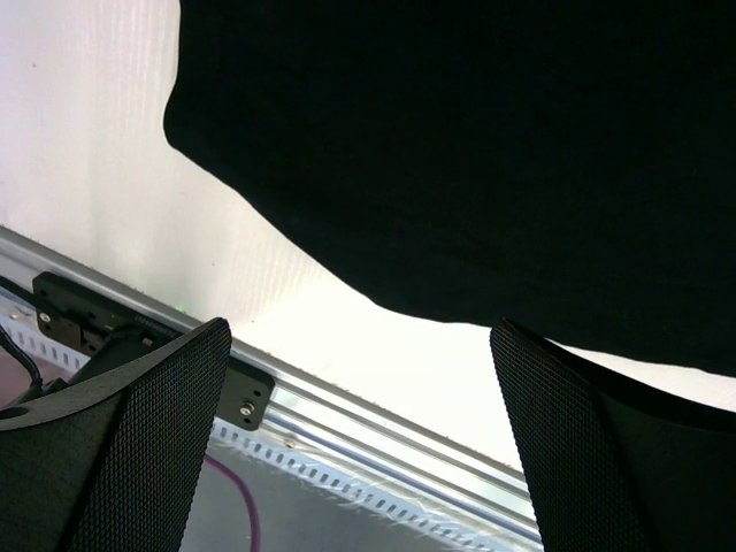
### Is the spot at column 429, row 342 more remote from the camera than the spot at column 554, row 386? Return a boolean.
True

### Which one's further back, the spot at column 96, row 524 or the spot at column 386, row 32?
The spot at column 386, row 32.

### Give me the depth of the spot at column 420, row 248. Measure in cm.
Around 24.6 centimetres.

### how far is it the spot at column 713, row 398 to the spot at column 420, row 248
Measure in cm.
Around 19.4 centimetres.

### Please tell me the depth of the spot at column 85, row 196 as seen from the camera. Measure in cm.
Around 29.1 centimetres.

### Straight-line distance, the spot at column 386, row 32 to the spot at column 96, row 524, in cm?
Around 19.5 centimetres.

### Could you check if the spot at column 713, row 398 is closer to the camera than 50 centimetres? Return a boolean.
True

### Taking depth into account, what's the distance between the spot at column 429, row 342 and the spot at column 554, row 386, in cm?
Around 18.4 centimetres.

